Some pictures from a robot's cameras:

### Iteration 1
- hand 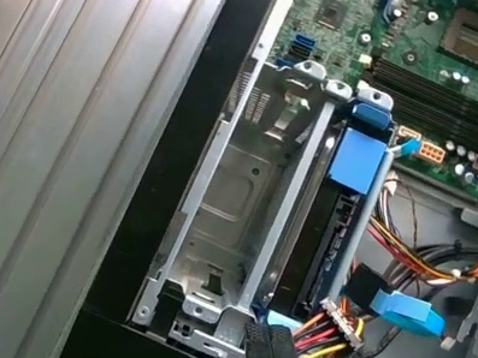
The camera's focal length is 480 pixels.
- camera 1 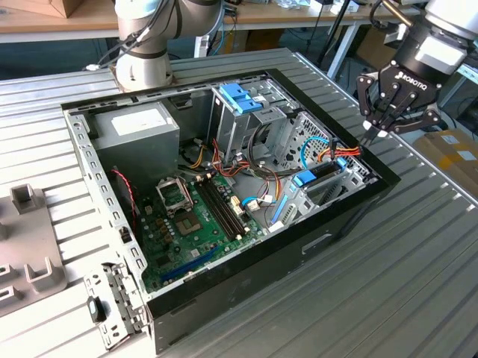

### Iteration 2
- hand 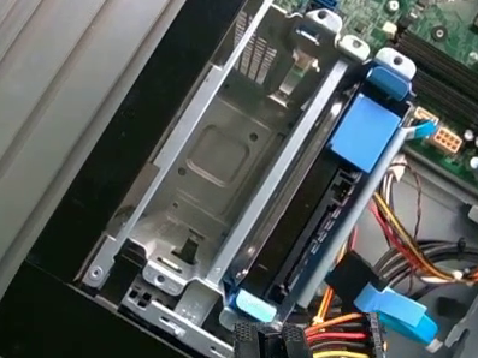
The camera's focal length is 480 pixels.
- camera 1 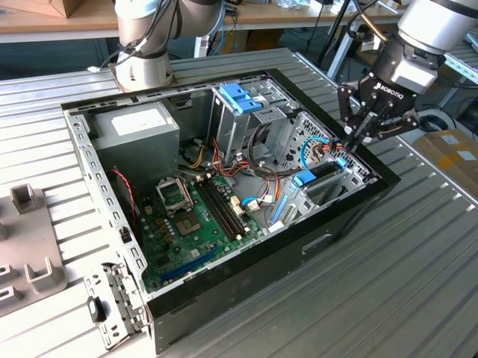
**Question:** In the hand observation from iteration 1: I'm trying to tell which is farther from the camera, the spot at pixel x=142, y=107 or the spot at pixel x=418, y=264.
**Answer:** spot at pixel x=142, y=107

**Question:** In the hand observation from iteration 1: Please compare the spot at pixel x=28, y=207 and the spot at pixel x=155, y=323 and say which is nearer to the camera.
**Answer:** spot at pixel x=155, y=323

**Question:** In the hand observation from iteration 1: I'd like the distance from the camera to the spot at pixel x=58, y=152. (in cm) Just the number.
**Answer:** 37.5

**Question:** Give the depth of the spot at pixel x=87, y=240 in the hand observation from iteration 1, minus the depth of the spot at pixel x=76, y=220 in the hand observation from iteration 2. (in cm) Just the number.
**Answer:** 19.9

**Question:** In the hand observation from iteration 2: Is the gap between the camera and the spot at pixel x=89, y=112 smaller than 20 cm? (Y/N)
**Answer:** N

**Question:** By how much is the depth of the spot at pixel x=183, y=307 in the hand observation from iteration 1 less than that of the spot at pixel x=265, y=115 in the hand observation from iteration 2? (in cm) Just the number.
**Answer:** 13.5

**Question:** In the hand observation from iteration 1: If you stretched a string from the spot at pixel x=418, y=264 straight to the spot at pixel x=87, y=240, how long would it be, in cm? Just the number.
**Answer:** 24.2

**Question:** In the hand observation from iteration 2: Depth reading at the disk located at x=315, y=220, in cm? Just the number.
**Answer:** 19.7

